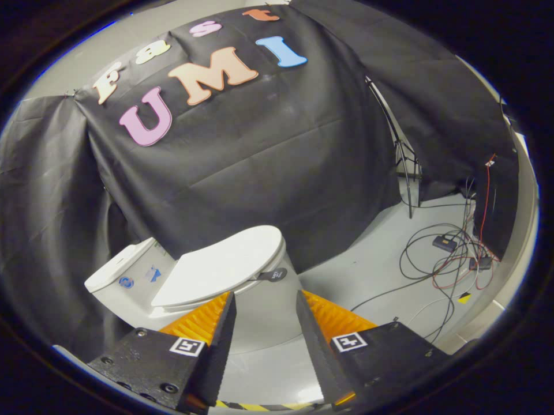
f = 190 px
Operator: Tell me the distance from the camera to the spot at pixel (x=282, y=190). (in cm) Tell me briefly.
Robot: Close to 76.2 centimeters.
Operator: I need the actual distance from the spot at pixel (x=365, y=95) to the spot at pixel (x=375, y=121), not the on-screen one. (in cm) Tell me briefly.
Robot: Roughly 16.4 centimeters in a straight line.
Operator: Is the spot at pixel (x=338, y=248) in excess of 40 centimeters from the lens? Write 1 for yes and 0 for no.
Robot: 1
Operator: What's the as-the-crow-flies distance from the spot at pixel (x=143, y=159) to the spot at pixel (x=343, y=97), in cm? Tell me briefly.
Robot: About 99.4 centimeters apart.
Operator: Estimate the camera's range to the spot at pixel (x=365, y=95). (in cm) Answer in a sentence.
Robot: It's 67.7 centimeters away.
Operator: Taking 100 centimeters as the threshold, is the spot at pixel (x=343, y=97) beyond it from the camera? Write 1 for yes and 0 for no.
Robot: 0
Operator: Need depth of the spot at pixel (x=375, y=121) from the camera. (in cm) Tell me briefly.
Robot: 71.5 centimeters from the camera.
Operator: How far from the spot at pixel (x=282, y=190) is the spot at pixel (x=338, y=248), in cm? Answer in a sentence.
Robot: That's roughly 40.2 centimeters.
